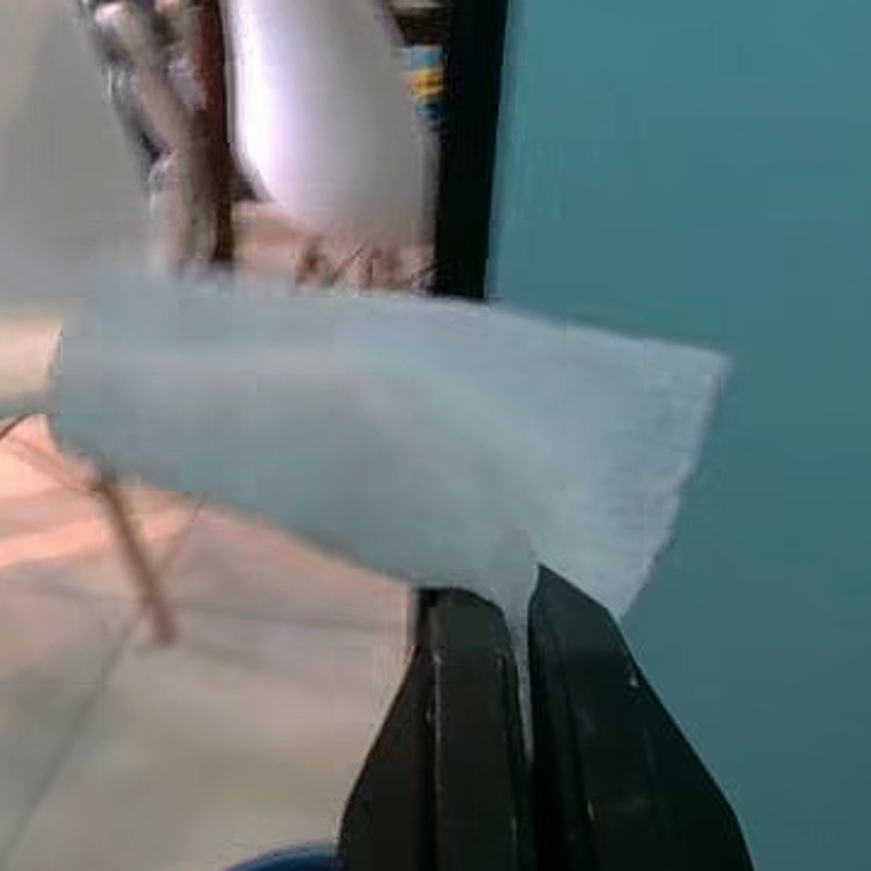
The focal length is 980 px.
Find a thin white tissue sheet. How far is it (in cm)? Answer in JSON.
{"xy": [366, 424], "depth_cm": 12.0}
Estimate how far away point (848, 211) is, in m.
0.426
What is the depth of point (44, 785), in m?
1.098
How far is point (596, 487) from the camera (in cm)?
11.6
